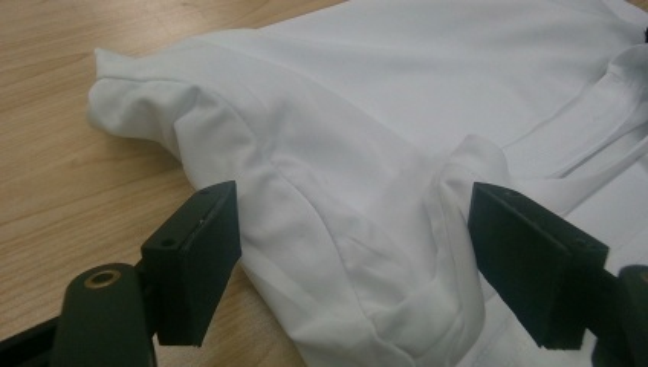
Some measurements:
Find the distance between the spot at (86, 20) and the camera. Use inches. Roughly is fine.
About 6 in

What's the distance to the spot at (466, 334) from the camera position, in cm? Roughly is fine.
About 9 cm

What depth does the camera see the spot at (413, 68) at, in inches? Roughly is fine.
About 7 in

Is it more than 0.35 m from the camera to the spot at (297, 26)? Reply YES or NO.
NO

